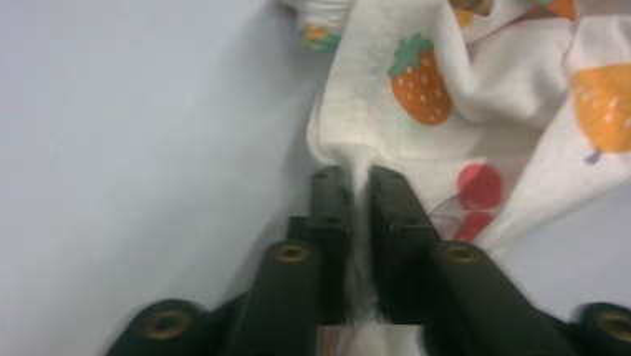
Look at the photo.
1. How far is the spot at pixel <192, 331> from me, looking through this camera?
0.055 meters
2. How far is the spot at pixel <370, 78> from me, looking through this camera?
0.108 meters
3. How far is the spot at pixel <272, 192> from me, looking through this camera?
0.127 meters
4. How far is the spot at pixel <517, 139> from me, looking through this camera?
0.103 meters
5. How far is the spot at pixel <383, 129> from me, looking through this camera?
0.113 meters
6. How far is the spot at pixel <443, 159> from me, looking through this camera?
0.109 meters
